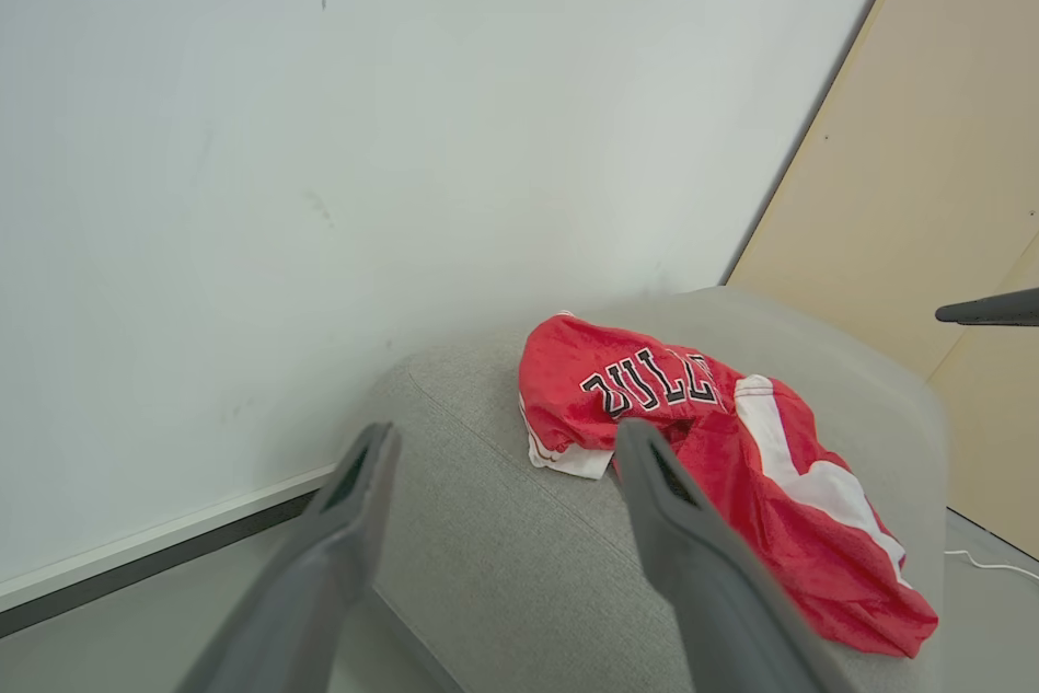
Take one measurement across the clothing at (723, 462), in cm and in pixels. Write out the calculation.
Actual size ≈ 33.0 cm
Edges: (526, 344), (902, 569)
Size in the image = √((902 − 526)² + (569 − 344)²) = 438 px
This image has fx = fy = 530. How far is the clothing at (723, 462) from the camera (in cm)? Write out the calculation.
Distance = focal length × actual size ÷ size in the image = 530 × 33.0 ÷ 438 = 39.9 cm
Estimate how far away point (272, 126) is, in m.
0.45
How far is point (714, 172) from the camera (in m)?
1.21
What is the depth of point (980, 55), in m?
1.17
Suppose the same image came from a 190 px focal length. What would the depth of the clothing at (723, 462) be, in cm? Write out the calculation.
Distance = focal length × actual size ÷ size in the image = 190 × 33.0 ÷ 438 = 14.3 cm
